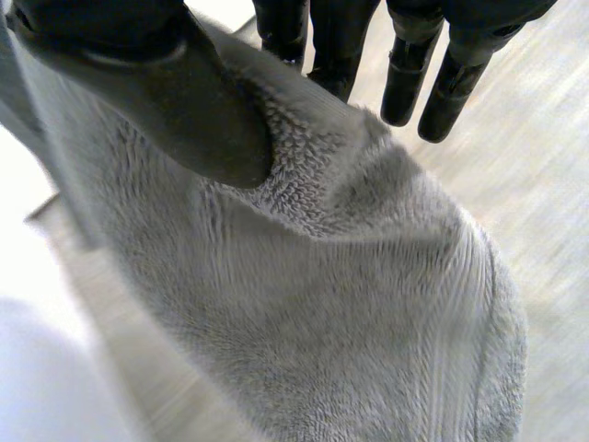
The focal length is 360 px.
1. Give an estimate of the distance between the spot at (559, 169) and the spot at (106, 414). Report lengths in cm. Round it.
around 80 cm
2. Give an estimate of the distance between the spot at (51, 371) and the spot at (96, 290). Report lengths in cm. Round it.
around 22 cm
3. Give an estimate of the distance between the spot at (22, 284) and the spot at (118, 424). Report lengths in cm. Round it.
around 30 cm
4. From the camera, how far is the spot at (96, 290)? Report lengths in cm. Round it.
around 73 cm
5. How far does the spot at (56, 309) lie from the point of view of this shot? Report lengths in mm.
around 651 mm
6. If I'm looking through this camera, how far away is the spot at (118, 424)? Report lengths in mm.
around 551 mm
